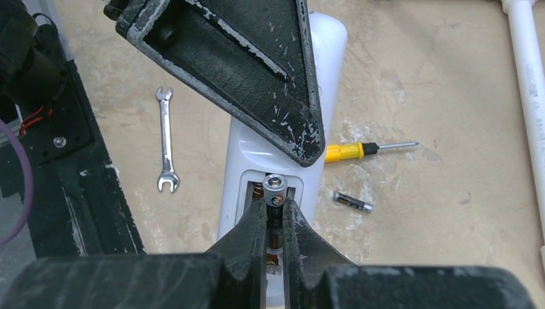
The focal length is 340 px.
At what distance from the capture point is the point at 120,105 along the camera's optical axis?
0.424 meters

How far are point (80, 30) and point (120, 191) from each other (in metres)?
0.243

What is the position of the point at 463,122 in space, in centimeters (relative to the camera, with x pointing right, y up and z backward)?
(22.7, 3.8, -39.2)

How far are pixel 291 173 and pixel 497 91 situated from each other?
381mm

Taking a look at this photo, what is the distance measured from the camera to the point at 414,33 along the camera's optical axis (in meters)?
0.434

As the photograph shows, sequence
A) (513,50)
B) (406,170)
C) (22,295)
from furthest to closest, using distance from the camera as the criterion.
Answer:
(513,50) → (406,170) → (22,295)

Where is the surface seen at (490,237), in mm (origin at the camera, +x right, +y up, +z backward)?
(231, -88, -350)

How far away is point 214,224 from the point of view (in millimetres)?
371

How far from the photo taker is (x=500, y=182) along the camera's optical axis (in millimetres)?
367

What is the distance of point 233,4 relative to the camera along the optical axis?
0.119 meters

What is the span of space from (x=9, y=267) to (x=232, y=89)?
0.389 metres

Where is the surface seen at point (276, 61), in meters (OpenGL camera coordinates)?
(0.002, 0.034, -0.125)

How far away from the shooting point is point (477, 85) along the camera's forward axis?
40.6 centimetres

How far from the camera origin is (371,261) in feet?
1.148

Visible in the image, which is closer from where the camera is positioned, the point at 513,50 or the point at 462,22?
the point at 513,50

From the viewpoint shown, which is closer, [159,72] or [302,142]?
[302,142]

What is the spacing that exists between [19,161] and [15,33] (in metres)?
0.156

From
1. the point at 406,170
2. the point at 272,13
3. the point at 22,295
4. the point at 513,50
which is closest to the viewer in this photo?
the point at 22,295

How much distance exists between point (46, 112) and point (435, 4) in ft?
1.718

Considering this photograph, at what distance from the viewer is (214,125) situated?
1.339 feet

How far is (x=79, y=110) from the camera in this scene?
0.418 metres

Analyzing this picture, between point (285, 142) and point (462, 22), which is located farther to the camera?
point (462, 22)

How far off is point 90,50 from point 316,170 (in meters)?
0.430
